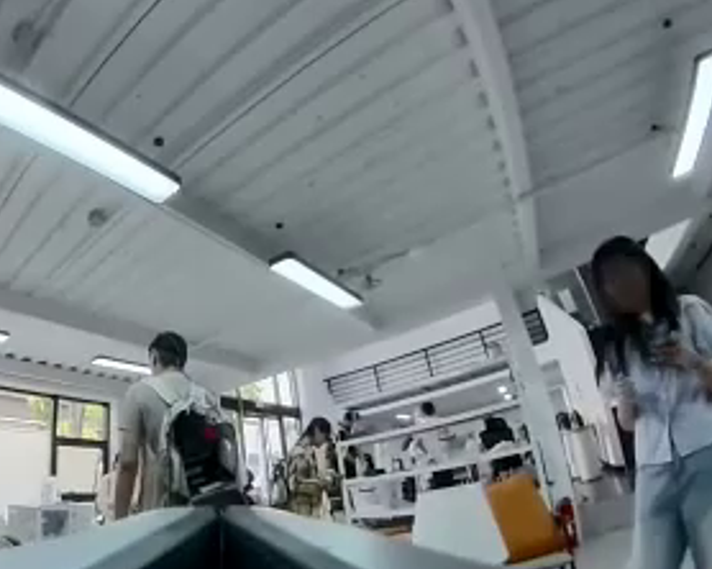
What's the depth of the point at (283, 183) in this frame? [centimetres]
254.8 cm from the camera.
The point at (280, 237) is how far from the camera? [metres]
Approximately 3.072 m.
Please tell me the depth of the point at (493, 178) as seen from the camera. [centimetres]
Approximately 312.3 cm.
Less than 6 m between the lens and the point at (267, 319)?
yep
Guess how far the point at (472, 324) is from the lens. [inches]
I'd estimate 257.1 in.
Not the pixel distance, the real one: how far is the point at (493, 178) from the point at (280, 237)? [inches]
68.8 in or so.
